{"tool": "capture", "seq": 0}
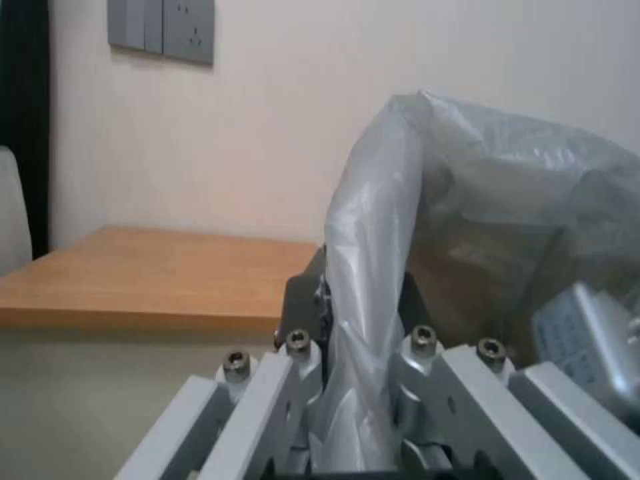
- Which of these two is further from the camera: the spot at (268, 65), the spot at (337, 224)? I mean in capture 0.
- I think the spot at (268, 65).
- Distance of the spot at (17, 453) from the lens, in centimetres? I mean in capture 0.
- Roughly 31.9 centimetres from the viewpoint.
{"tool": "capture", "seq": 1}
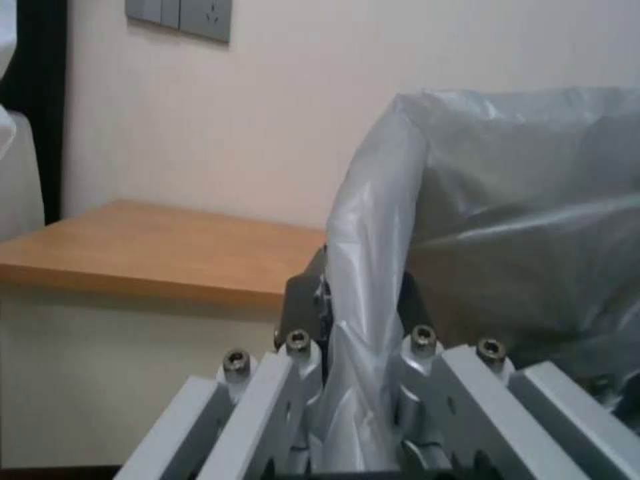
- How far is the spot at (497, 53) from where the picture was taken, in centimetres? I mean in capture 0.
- Maybe 67.3 centimetres.
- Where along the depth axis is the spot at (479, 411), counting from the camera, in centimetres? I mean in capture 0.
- The depth is 7.1 centimetres.
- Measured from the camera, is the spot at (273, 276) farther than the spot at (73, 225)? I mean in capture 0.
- nope
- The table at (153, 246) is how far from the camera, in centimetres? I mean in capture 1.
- The camera is 39.9 centimetres from the table at (153, 246).
